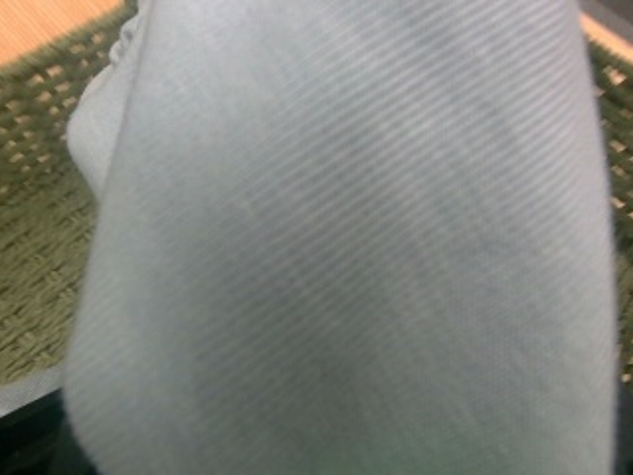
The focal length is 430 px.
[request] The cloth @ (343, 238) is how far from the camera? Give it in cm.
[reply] ~5.3cm
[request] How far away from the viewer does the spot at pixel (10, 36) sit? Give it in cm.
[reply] ~23.7cm
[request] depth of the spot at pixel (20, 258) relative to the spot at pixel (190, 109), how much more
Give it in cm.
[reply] ~12.9cm
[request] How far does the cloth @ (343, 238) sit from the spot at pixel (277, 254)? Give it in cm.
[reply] ~0.8cm
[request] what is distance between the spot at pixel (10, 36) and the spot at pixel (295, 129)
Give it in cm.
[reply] ~27.8cm
